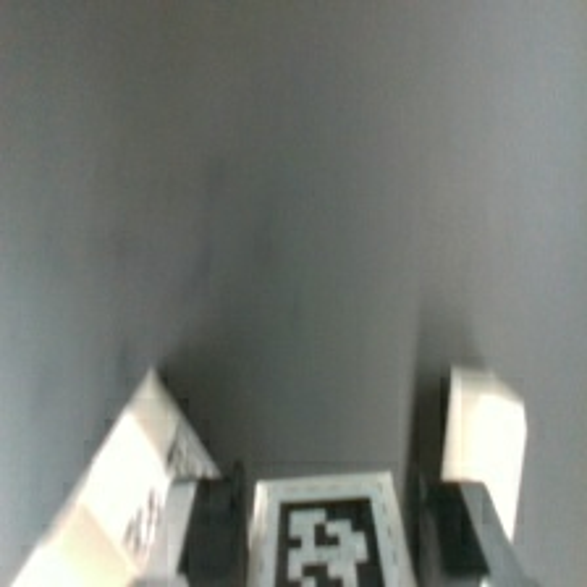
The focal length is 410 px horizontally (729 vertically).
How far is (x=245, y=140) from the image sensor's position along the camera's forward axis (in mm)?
199

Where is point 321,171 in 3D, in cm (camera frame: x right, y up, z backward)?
(1.1, 3.2, -20.3)

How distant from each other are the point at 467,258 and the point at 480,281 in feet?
0.033

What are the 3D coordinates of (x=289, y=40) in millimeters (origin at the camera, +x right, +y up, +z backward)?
(-4, 66, -195)

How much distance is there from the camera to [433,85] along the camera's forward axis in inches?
7.88

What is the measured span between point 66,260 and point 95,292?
16 millimetres

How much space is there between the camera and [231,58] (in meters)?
0.195

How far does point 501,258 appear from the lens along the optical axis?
0.694ft

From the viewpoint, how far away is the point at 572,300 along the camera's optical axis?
216mm

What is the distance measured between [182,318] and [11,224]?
0.084 metres

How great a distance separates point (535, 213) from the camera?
0.210 m

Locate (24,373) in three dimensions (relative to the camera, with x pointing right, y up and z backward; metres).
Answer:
(-0.136, -0.024, -0.207)

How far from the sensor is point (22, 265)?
201 millimetres

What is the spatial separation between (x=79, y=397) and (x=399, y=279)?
16.5cm

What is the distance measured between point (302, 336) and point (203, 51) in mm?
91

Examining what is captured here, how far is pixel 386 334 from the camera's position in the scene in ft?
0.700

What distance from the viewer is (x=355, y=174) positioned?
0.668 feet
